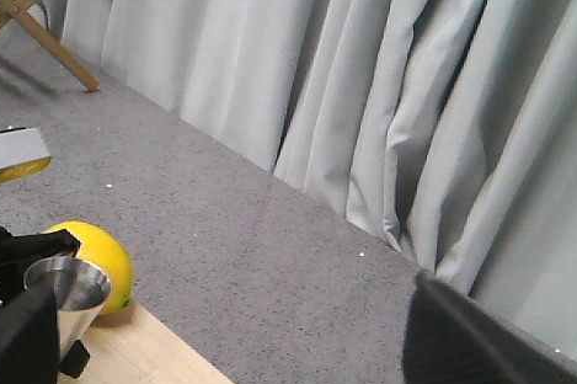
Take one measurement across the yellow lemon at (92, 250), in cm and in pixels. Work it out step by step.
Actual size ≈ 7.9 cm
Opposite edges: (72, 220), (127, 303)
Size in the image = √((127 − 72)² + (303 − 220)²) = 100 px
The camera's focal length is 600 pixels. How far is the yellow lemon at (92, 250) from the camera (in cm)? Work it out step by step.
Distance = focal length × actual size / size in the image = 600 × 7.9 / 100 = 47.4 cm
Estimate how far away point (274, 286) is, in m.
0.606
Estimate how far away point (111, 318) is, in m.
0.489
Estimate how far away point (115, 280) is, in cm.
46.3
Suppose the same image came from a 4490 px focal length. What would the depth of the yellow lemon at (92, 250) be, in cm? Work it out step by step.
Distance = focal length × actual size / size in the image = 4490 × 7.9 / 100 = 354.7 cm
